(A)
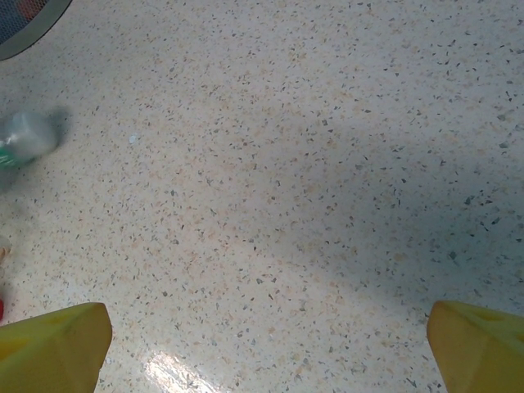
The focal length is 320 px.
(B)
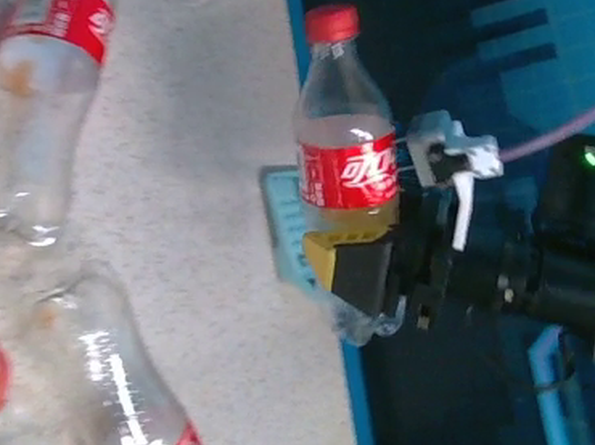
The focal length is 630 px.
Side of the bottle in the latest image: left.
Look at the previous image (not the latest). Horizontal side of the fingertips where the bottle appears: left
